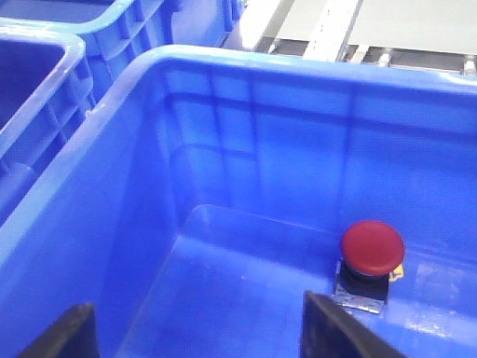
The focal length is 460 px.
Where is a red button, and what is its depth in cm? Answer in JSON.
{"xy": [373, 248], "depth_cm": 27.8}
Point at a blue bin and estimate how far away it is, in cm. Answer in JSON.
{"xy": [198, 203], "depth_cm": 39.9}
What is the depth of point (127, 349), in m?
0.335
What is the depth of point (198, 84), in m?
0.299
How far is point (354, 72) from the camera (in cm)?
25.1
